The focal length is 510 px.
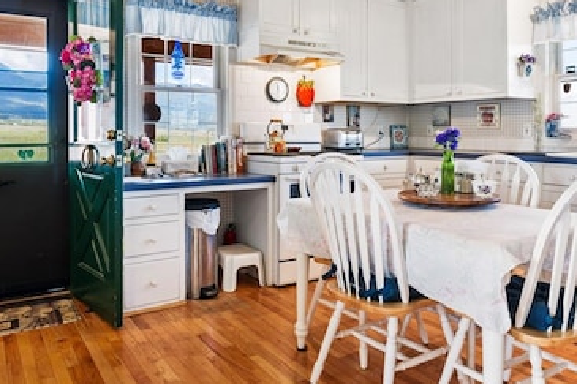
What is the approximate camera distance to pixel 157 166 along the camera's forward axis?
3.92m

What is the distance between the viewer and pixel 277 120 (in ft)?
14.0

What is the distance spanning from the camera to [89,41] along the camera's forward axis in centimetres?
330

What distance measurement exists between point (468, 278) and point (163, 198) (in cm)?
219

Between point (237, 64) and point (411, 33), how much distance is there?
5.70 feet

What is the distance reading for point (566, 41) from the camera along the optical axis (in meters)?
3.98

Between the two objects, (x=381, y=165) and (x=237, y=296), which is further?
(x=381, y=165)

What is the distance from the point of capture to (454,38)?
4305mm

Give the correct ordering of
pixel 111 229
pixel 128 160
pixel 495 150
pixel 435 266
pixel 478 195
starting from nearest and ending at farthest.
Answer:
pixel 435 266, pixel 478 195, pixel 111 229, pixel 128 160, pixel 495 150

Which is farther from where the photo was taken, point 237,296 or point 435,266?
point 237,296

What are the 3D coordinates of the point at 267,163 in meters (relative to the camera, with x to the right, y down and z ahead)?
(-0.15, -0.22, 3.84)

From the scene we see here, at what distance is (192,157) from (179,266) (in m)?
0.97

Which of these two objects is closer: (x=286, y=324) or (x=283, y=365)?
(x=283, y=365)

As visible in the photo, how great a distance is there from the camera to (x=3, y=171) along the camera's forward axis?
3.51 metres

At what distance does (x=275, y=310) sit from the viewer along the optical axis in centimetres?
337

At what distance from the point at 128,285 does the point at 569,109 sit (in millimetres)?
3566

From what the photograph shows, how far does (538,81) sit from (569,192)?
2.95 m

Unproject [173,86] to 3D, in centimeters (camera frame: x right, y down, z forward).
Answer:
(-91, -84, 398)

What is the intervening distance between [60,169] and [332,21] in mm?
2474

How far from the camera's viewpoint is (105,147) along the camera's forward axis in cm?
316

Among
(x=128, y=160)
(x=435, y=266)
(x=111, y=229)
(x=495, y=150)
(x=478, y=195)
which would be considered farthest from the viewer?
(x=495, y=150)

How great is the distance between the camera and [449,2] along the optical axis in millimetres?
4307

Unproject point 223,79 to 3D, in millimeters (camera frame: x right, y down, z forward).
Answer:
(-535, -935, 4166)
